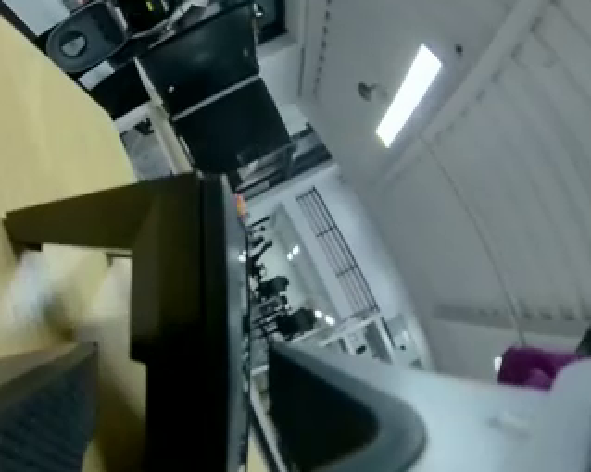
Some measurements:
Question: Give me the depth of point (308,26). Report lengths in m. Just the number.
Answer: 2.82

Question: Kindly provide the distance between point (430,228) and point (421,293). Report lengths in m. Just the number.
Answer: 1.09

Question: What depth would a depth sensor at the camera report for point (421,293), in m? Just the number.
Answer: 3.87

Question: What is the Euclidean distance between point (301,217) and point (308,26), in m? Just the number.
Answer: 3.38

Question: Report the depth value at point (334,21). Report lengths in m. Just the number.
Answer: 2.65

